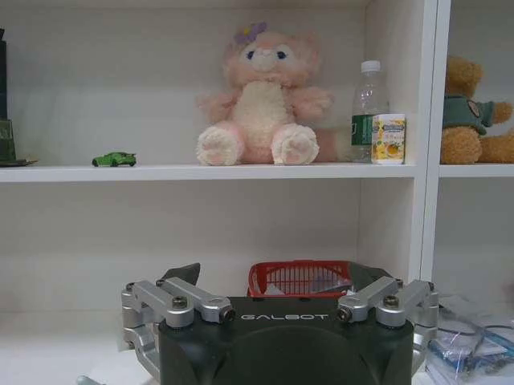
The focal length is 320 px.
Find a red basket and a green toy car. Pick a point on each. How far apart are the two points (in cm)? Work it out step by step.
Red basket: at (299, 277), depth: about 73.1 cm
Green toy car: at (113, 160), depth: about 51.8 cm
Difference in the image plane: about 41.5 cm
Depth difference = 73.1 - 51.8 = 21.3 cm
Distance = sqrt(difference in the image plane^2 + depth difference^2) = sqrt(41.5^2 + 21.3^2) = 46.6 cm
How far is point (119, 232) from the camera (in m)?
0.72
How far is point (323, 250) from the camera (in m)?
0.74
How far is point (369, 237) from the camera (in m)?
0.67
